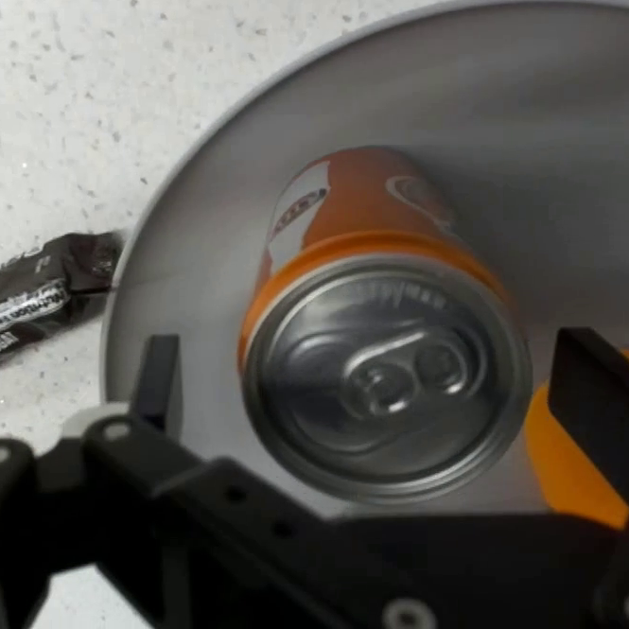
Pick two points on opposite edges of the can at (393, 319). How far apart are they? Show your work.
Real size ≈ 5.4 cm
Opposite edges: (250, 416), (479, 261)
Apparent size = √((479 − 250)² + (416 − 261)²) = 277 px
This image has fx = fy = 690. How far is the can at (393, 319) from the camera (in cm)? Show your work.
Depth = focal length × real size ÷ apparent size = 690 × 5.4 ÷ 277 = 13.5 cm
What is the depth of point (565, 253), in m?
0.223
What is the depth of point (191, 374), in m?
0.251
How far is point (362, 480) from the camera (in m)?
0.142
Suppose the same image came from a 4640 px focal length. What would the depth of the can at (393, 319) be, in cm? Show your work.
Depth = focal length × real size ÷ apparent size = 4640 × 5.4 ÷ 277 = 90.5 cm
